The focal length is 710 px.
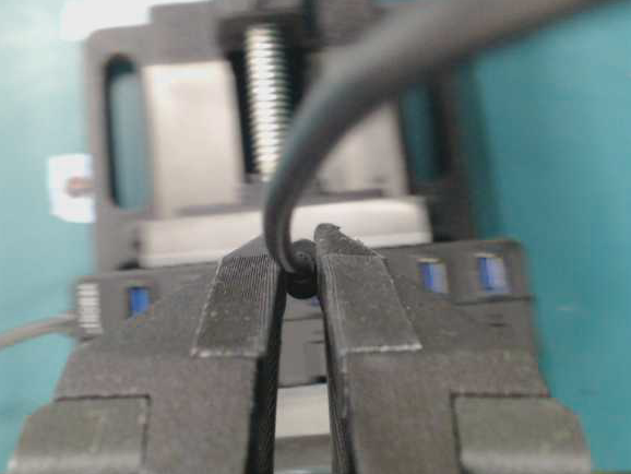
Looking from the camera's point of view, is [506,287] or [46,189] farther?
[46,189]

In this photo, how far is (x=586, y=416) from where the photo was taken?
0.991 feet

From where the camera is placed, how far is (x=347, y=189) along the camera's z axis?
0.932ft

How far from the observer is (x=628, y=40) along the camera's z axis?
330mm

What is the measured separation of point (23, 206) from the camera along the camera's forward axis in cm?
30.8

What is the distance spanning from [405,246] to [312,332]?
4.6 cm

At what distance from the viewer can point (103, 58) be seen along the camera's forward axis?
31.2cm

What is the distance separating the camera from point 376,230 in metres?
0.26

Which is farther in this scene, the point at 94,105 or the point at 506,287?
the point at 94,105

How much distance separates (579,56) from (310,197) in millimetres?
157

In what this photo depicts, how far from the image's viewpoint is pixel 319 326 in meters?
0.25

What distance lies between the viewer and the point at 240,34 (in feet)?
0.93

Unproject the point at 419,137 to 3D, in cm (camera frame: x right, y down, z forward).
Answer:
(4.7, -4.5, 32.1)

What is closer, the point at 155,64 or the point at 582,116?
the point at 155,64

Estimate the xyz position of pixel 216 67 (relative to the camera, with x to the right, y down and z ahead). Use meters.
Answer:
(-0.040, -0.069, 0.290)

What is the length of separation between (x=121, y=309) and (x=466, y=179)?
0.508 ft

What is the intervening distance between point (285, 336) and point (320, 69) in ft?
0.37
